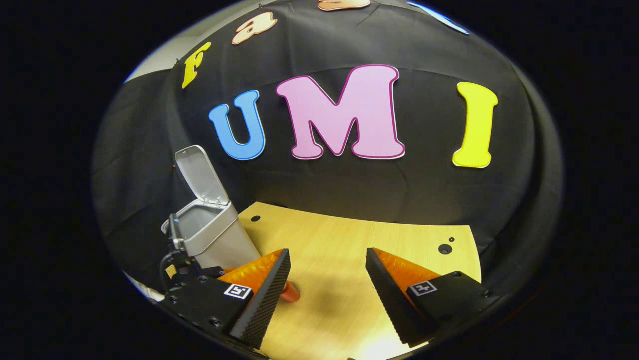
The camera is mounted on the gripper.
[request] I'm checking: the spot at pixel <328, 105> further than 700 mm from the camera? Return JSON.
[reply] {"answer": false}
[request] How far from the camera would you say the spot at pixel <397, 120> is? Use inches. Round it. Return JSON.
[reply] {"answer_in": 15}
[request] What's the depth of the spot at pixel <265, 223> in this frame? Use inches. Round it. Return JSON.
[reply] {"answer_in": 29}
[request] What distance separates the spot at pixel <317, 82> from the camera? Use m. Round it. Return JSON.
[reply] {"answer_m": 0.38}
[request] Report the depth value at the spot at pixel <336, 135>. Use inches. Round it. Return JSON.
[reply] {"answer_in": 18}
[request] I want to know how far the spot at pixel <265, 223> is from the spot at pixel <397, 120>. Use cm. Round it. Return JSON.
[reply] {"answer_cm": 73}
